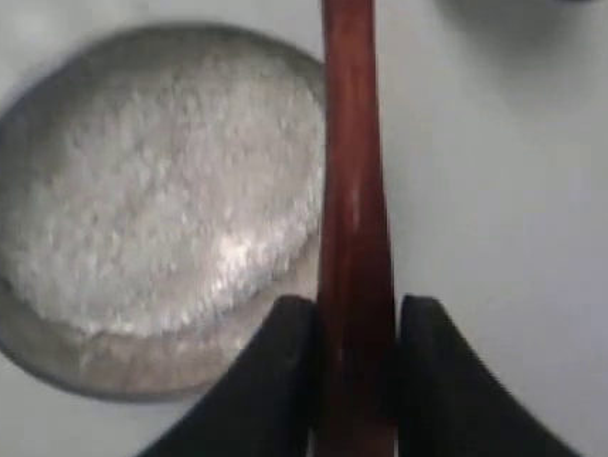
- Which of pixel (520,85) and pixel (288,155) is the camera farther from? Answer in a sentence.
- Pixel (520,85) sits farther back.
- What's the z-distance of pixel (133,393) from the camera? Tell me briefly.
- About 9.7 inches.
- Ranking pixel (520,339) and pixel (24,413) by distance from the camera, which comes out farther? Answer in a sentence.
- Pixel (520,339) lies farther out.
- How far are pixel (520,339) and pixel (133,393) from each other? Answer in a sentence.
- I get 10.3 inches.
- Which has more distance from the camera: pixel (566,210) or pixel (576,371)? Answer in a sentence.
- Pixel (576,371) is the farther one.
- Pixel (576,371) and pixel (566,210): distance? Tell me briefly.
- Just about 4.9 inches.
